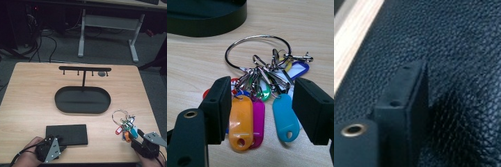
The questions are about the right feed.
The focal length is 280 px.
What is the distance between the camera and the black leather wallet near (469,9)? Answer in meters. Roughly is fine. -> That's 0.11 meters.
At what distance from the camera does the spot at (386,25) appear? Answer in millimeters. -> Its depth is about 144 millimeters.
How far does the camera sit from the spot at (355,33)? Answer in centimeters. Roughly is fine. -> Close to 20 centimeters.
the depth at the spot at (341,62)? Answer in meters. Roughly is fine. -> The depth is 0.19 meters.
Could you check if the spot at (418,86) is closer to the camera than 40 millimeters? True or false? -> False
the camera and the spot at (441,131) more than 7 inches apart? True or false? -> False
